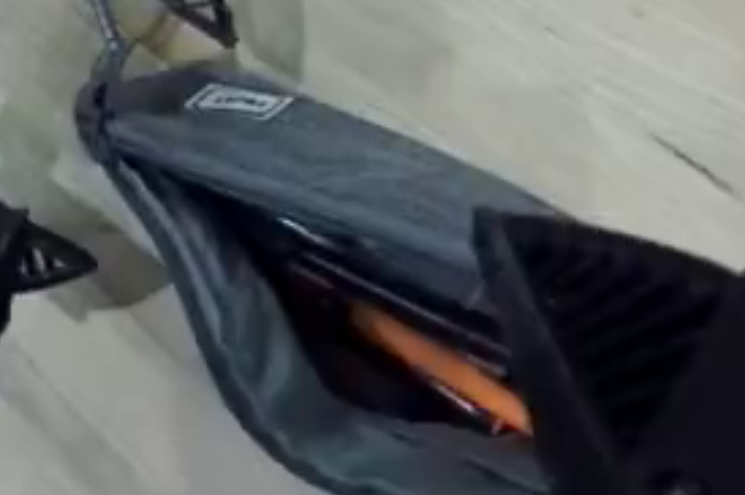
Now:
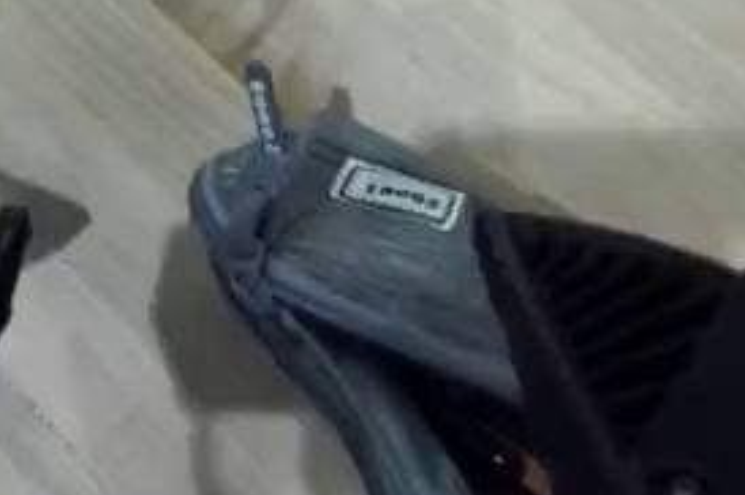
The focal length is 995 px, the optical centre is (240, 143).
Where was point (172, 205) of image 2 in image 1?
hidden
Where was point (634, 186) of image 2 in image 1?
[452, 91]
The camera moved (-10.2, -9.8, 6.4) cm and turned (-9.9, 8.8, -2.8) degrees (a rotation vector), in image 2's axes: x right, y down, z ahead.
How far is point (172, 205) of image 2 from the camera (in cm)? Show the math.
In image 1: hidden, so can't triangulate
Depth ≈ 35.9 cm
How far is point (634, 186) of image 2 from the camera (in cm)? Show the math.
In image 1: (452, 91)
Lens distortion: small
Without the rotation = (452, 91) rotated by (9.9, -8.8, 2.8) degrees = (305, -75)
Disparity in x = 305 - 634 = -329 px
Pixels from centre = 305 - 240 = 65 px
Depth = (focal length * move right - pixels from centre * move ahead) / disparity = (995 * (-10.2) - 65 * 6.4) / (-329) = (-10149 - 416) / (-329) = -10565 / (-329) = 32.1 cm
